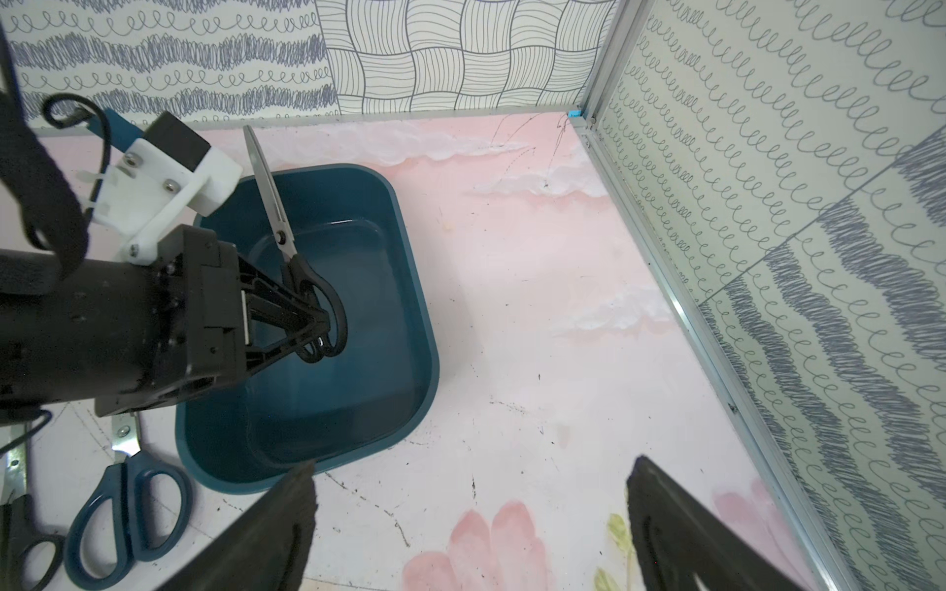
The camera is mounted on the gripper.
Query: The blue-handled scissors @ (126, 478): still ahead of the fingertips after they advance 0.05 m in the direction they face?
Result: Yep
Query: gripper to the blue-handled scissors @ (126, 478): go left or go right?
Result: Left
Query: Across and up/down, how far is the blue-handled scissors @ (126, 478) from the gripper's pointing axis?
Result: 0.247 m to the left, 0.131 m down
